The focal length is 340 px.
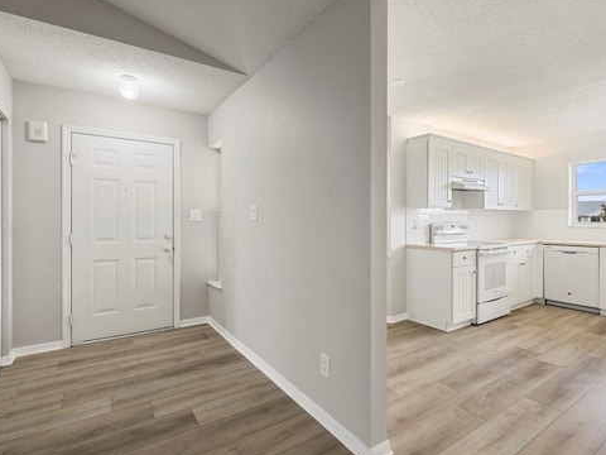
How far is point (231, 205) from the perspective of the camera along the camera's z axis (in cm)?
330

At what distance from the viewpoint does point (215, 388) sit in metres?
2.47

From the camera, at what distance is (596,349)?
305 cm

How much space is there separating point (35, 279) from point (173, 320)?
51.1 inches

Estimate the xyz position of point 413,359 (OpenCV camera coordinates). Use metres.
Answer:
(0.97, 1.15, 2.91)

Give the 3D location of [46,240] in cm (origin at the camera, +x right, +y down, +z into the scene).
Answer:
(-232, 12, 315)

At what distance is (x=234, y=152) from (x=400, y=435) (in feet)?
8.55

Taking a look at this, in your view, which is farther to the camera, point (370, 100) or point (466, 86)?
point (466, 86)

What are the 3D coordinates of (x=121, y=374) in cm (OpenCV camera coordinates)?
(-141, 115, 271)

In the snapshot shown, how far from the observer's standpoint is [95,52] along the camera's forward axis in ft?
8.09

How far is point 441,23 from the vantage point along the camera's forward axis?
210cm

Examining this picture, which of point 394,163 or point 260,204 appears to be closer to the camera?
point 260,204

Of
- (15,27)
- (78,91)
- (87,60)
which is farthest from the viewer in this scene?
(78,91)

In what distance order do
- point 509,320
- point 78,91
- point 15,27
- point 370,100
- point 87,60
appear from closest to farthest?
point 370,100 < point 15,27 < point 87,60 < point 78,91 < point 509,320

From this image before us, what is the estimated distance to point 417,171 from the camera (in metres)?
3.98

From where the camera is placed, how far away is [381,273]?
5.72ft

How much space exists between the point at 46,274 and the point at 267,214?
2.17m

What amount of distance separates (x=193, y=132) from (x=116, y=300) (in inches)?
77.4

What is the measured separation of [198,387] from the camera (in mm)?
2496

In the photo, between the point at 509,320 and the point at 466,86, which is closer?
the point at 466,86

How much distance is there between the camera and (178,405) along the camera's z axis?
2268mm

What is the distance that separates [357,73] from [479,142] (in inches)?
162

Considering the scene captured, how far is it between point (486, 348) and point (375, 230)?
2264mm
